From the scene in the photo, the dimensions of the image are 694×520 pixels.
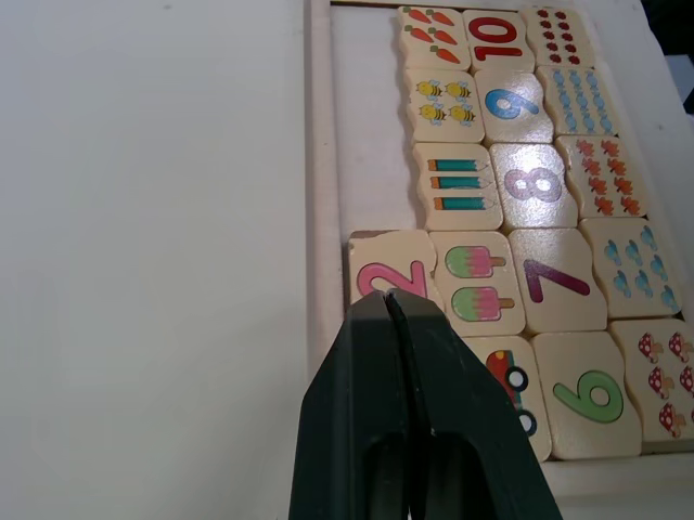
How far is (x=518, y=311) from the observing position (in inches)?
5.26

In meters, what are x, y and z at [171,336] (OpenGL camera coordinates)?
(-0.051, -0.023, -0.123)

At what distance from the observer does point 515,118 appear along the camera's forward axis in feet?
0.54

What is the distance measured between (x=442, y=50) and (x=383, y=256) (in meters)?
0.10

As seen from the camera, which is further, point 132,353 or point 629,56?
point 629,56

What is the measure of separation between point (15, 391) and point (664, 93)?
263 millimetres

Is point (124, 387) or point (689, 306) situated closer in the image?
point (124, 387)

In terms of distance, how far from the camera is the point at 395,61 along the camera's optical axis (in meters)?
0.17

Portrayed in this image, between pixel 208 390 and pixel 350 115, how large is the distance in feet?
0.35

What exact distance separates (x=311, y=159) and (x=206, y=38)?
0.235ft

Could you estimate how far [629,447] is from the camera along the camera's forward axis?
12.2cm

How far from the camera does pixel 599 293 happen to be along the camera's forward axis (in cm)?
13.9

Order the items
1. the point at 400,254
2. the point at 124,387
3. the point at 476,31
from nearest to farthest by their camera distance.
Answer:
the point at 124,387
the point at 400,254
the point at 476,31

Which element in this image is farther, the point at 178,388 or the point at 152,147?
the point at 152,147

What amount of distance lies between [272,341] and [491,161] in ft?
0.33

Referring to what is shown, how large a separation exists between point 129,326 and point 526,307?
0.12 m

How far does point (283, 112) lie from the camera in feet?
0.52

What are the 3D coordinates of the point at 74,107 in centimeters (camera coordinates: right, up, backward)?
(-9.7, 5.4, -15.0)

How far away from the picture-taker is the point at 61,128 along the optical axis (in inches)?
5.74

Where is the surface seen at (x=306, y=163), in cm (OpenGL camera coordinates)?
(-1.5, 3.4, -15.0)

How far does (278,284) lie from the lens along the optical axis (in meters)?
0.13

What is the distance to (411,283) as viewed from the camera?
134mm

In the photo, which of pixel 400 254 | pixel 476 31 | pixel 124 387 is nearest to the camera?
pixel 124 387
